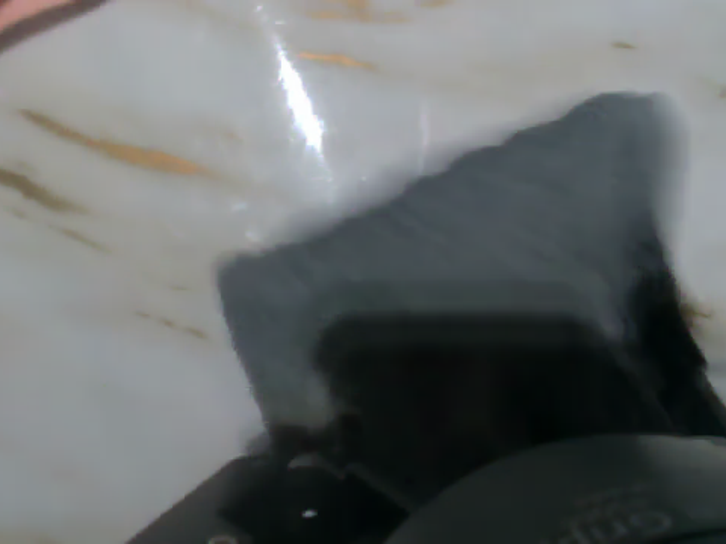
- the spot at pixel column 0, row 416 depth estimate (cm): 25.7
- measured distance the spot at pixel column 0, row 416 to the spot at pixel column 490, row 289 (cm): 19.2
- sensor-to-spot at pixel column 642, row 263 distance (cm): 25.4
- viewer distance to the spot at pixel column 490, row 289 (cm): 24.9
- the spot at pixel column 309, row 46 depth (from camera) (cm): 25.1
- sensor-to-spot at pixel column 155, row 108 distance (cm): 25.0
- the spot at pixel column 227, row 358 depth value (cm): 25.9
